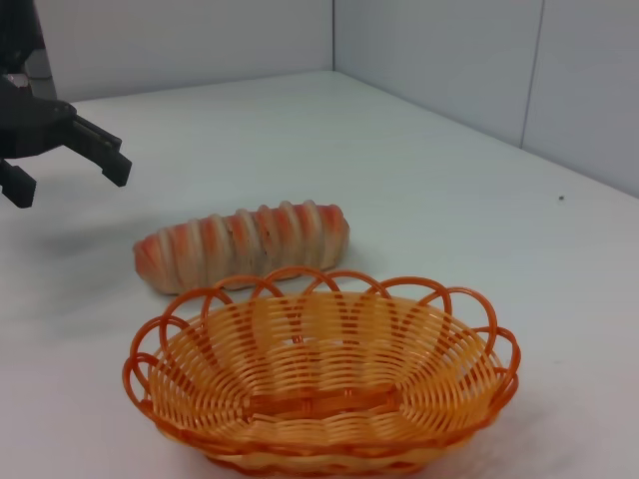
Input: Could you estimate how far the spot at pixel column 478, row 31 is from the camera? Roughly is fine.
Output: 66 centimetres
Input: Could you estimate how far the spot at pixel column 176, row 227 is from the camera? Roughly is fine.
Output: 40 centimetres
Input: Could you estimate how far the spot at pixel column 550, row 270 is from the camera? Roughly is fine.
Output: 42 centimetres
Input: Could you estimate how far the spot at pixel column 81, row 369 is from the camera? Roughly is fine.
Output: 34 centimetres
Input: Could you estimate how far the spot at pixel column 527, row 323 is from the camera? Roughly is fine.
Output: 37 centimetres
